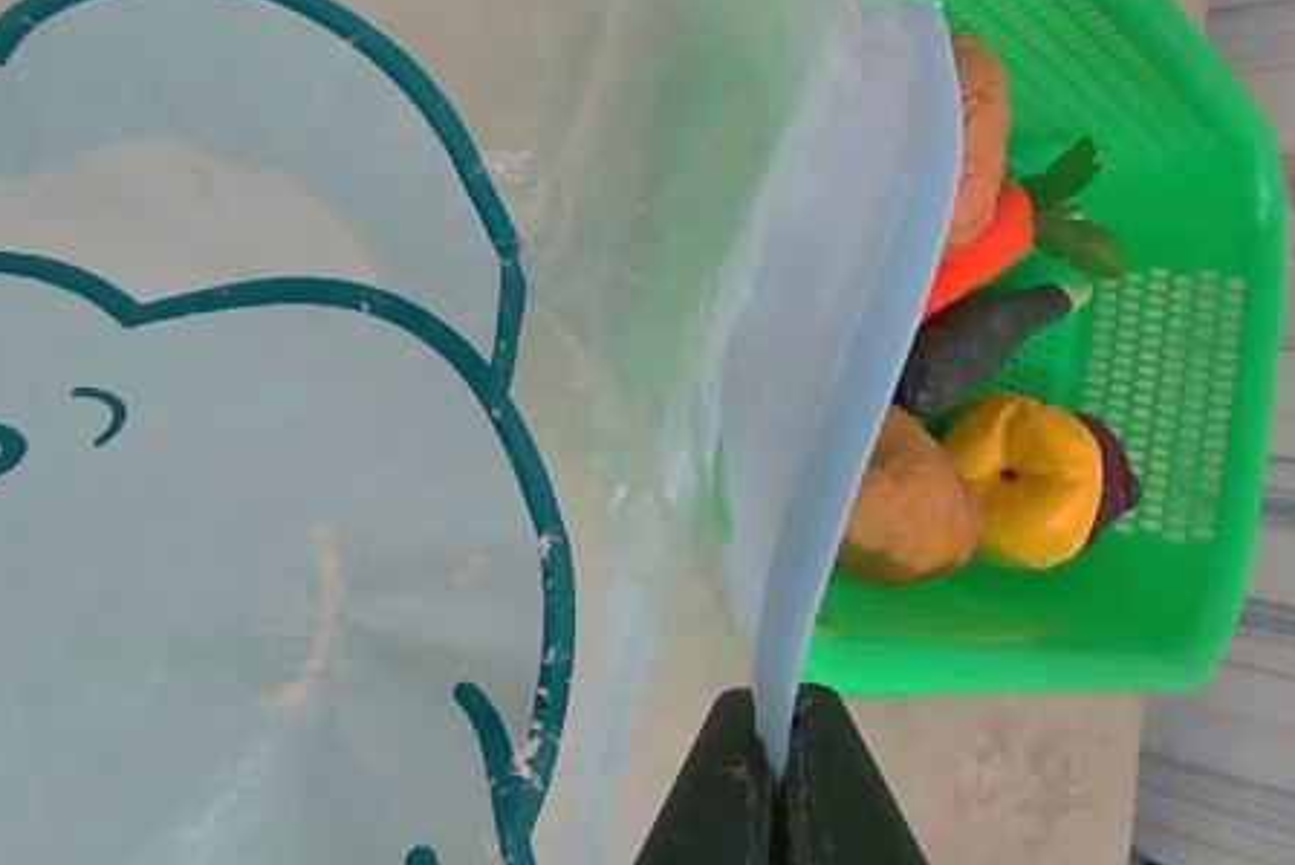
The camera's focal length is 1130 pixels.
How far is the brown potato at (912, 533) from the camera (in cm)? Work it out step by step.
Real span ≈ 5.0 cm
Edge pixels: (896, 583), (942, 445)
Span in pixels = √((942 − 896)² + (583 − 445)²) = 145 px
Distance from the camera = focal length × real span ÷ span in pixels = 1130 × 5.0 ÷ 145 = 39.0 cm
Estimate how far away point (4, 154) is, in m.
0.236
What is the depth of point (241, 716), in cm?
27.6
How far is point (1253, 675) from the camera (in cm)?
73.2
